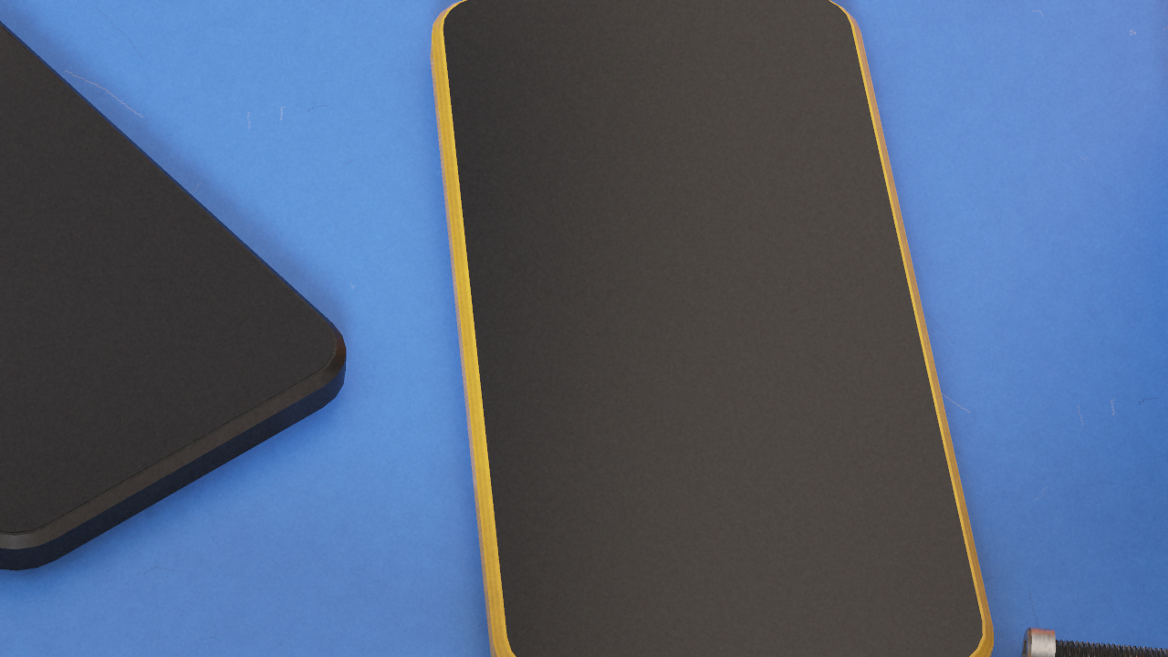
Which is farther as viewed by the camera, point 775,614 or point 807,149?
point 807,149

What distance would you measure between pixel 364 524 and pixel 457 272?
52 mm

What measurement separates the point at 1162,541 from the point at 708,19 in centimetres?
13.3

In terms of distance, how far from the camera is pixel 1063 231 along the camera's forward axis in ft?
2.115

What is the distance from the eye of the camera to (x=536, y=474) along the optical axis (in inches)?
23.05

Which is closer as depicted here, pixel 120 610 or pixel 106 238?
pixel 120 610

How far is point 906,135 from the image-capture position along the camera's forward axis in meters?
0.659

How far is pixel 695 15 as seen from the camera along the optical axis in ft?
2.181

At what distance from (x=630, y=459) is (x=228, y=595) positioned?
0.067 m

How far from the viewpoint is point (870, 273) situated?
62.2cm

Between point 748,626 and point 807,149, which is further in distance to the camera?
point 807,149

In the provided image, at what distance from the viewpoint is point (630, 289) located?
0.615 meters

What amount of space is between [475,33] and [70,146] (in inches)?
3.00

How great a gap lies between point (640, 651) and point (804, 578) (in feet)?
0.099

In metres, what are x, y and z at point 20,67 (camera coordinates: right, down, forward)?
(-0.097, -0.045, 0.643)

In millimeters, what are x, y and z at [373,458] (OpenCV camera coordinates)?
(-34, 21, 596)

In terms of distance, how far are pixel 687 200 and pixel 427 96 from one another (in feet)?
0.182

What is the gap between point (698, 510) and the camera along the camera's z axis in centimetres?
58.3

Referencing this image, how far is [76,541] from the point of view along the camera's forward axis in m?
0.576

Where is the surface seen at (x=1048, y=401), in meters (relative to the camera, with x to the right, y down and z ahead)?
(0.077, 0.012, 0.616)

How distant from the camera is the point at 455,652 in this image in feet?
1.869
